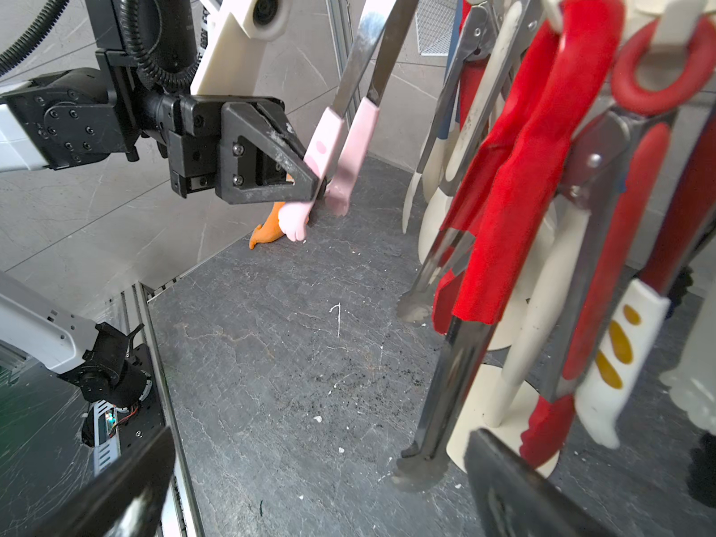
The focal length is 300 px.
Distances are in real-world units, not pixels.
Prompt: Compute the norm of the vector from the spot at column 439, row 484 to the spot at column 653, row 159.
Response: around 371 mm

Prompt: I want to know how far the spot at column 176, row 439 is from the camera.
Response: around 444 mm

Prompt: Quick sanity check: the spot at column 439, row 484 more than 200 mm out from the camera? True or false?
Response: true

